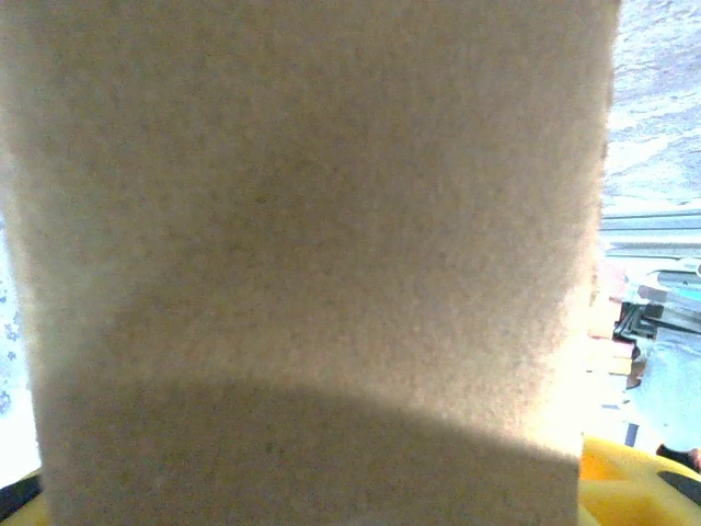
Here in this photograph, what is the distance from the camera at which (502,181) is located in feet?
0.17

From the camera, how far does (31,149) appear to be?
44 millimetres

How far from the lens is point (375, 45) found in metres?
0.05

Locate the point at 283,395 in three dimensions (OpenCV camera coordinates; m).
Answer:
(-0.008, 0.016, 0.051)

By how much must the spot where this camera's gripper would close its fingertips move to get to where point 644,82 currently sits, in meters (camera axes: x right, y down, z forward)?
(0.088, -0.091, 0.036)

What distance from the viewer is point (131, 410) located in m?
0.05

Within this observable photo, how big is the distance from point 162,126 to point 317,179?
0.68 inches

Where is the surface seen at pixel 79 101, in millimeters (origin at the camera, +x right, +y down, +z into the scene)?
(-28, -17, 44)

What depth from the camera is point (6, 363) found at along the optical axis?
0.66 metres

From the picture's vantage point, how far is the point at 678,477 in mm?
61

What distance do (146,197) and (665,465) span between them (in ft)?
0.27

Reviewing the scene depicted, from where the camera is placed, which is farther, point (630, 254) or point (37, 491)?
point (630, 254)

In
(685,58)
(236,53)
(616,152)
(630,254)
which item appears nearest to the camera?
(236,53)

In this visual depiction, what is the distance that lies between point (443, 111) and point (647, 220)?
0.28 meters

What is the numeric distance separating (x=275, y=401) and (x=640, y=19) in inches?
4.85

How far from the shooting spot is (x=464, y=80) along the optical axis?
0.05m

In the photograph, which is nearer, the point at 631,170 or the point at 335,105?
the point at 335,105

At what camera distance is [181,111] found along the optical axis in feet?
0.15

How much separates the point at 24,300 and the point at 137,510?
0.091 ft

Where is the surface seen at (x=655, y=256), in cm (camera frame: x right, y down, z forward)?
(23.9, -0.5, 33.4)

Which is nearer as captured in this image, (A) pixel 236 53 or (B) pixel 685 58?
(A) pixel 236 53

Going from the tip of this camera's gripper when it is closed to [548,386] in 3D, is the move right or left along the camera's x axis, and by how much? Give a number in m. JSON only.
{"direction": "right", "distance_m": 0.024}

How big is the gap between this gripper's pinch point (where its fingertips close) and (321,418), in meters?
0.04

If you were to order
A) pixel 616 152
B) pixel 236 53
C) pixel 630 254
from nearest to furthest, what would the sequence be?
pixel 236 53, pixel 616 152, pixel 630 254

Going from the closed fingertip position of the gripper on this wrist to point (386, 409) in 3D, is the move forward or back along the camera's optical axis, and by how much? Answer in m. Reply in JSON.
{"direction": "back", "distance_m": 0.040}

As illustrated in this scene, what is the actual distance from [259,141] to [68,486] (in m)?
0.05

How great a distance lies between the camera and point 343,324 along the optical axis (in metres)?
0.05
